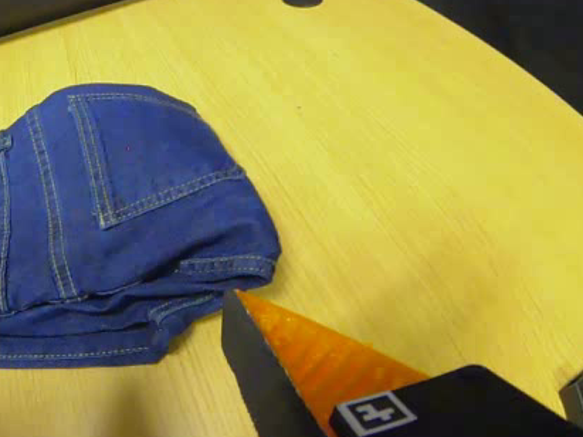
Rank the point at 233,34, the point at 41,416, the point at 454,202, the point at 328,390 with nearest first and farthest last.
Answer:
1. the point at 328,390
2. the point at 41,416
3. the point at 454,202
4. the point at 233,34

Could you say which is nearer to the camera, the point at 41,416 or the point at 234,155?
the point at 41,416

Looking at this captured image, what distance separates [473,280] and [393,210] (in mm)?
88

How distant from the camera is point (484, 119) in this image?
408mm

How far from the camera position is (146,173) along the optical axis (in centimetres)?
27.4

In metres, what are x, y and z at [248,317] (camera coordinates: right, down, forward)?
(-0.012, 0.037, 0.149)

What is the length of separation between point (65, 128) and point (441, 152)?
0.309 metres

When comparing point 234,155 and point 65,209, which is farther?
point 234,155

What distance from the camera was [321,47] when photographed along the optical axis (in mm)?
470

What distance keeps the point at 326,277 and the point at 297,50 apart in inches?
11.51

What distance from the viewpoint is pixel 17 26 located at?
48.0 cm

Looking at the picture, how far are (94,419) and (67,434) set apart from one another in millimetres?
20

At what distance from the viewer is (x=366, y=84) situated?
433 mm

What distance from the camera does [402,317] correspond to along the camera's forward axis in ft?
0.967

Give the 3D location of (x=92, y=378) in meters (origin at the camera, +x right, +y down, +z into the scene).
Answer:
(-0.108, 0.117, 0.249)

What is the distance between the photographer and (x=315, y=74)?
1.449 feet

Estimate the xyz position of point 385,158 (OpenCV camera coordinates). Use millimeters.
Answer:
(80, -52, 377)

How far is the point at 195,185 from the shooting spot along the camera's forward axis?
271 millimetres

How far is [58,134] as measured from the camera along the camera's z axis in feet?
0.944

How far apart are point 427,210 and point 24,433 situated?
32.0 cm

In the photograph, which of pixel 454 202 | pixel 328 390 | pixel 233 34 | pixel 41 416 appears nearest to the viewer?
pixel 328 390

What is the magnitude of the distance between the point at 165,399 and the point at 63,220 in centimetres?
14.6
